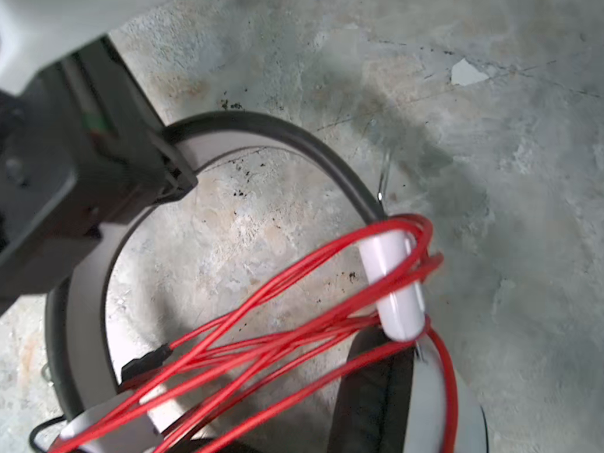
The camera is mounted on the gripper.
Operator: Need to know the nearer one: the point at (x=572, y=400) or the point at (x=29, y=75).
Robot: The point at (x=29, y=75)
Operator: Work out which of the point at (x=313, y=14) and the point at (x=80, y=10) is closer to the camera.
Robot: The point at (x=80, y=10)
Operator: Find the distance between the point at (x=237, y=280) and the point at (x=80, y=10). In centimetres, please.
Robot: 16.4 cm
